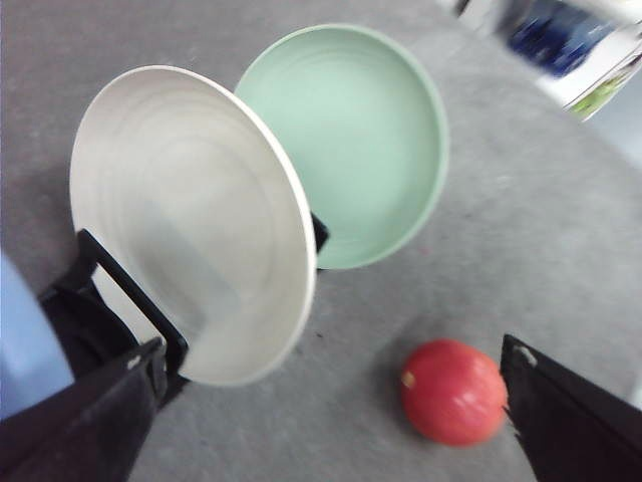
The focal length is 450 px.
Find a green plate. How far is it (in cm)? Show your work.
Pixel: (353, 109)
Endpoints: (306, 29), (407, 240)
Apparent size = sqrt((407 - 306)^2 + (240 - 29)^2) = 234 px
Actual size ≈ 19.6 cm
Distance = focal length * actual size / apparent size = 450 * 19.6 / 234 = 37.7 cm
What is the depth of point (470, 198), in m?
0.567
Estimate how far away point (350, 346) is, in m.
0.408
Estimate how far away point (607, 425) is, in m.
0.083
